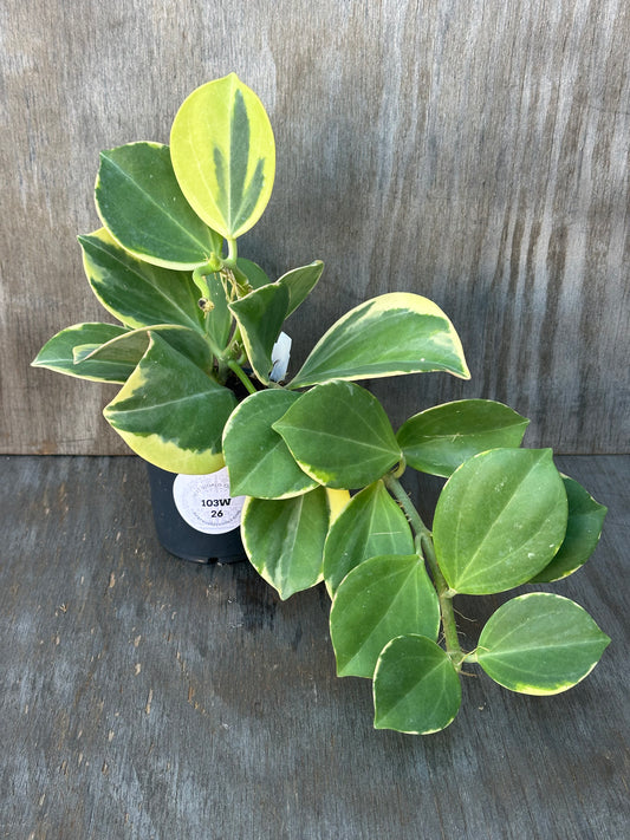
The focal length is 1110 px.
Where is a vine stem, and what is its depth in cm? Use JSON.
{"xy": [433, 565], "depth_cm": 72.3}
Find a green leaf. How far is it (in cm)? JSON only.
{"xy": [387, 343], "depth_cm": 74.7}
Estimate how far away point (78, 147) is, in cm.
86.4
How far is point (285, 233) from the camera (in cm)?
89.1
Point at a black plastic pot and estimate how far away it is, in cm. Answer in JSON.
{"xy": [196, 516], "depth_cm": 82.6}
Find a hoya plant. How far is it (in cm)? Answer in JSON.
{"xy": [326, 428], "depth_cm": 69.6}
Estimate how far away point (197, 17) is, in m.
0.820
